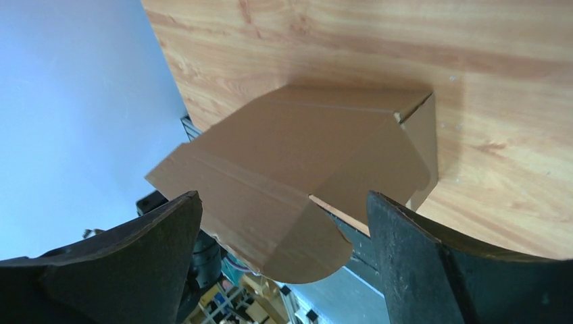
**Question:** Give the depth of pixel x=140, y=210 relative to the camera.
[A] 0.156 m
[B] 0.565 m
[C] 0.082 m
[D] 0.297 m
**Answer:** [D]

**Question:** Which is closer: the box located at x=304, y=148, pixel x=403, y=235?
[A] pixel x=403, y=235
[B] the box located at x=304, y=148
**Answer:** [A]

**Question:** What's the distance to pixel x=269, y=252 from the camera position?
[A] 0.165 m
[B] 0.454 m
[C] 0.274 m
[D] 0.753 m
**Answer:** [A]

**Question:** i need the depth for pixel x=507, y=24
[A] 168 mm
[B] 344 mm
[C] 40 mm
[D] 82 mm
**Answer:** [A]

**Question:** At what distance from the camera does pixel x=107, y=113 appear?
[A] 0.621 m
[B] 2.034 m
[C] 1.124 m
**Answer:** [A]

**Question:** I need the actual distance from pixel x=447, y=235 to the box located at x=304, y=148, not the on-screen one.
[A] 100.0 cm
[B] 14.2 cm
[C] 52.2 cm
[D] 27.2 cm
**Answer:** [B]

